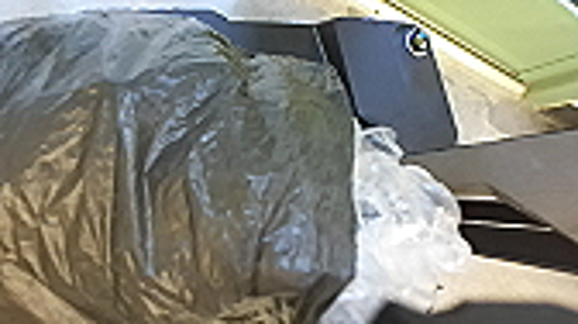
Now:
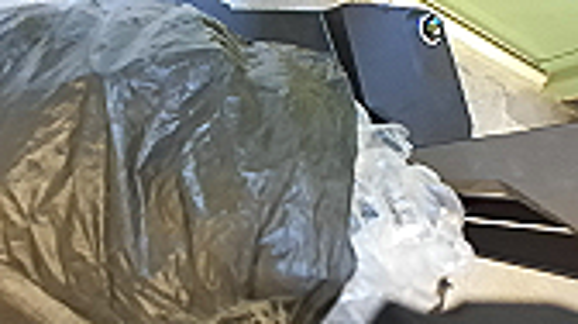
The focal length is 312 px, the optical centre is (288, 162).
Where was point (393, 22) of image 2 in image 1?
[383, 35]
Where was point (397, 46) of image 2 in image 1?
[386, 58]
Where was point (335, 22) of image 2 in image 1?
[328, 35]
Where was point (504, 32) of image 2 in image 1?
[482, 43]
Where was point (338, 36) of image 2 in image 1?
[331, 49]
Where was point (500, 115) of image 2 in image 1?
[483, 124]
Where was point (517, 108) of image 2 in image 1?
[499, 117]
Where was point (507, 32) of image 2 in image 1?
[485, 43]
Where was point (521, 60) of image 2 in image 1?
[499, 70]
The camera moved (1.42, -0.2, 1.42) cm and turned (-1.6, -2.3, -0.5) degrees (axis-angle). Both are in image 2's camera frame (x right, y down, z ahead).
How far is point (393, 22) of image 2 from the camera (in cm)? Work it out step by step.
Same point in image 1: (383, 35)
Lens distortion: small
With the camera's turn undone = (383, 35) rotated by (1.6, 2.3, 0.5) degrees = (399, 24)
Disparity in x = 399 - 393 = 6 px, too small to triangulate
Depth by eye ~ 56.9 cm
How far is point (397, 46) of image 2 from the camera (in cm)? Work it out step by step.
Same point in image 1: (386, 58)
Lens distortion: small
With the camera's turn undone = (386, 58) rotated by (1.6, 2.3, 0.5) degrees = (402, 48)
Disparity in x = 402 - 397 = 5 px, too small to triangulate
Depth by eye ~ 56.3 cm
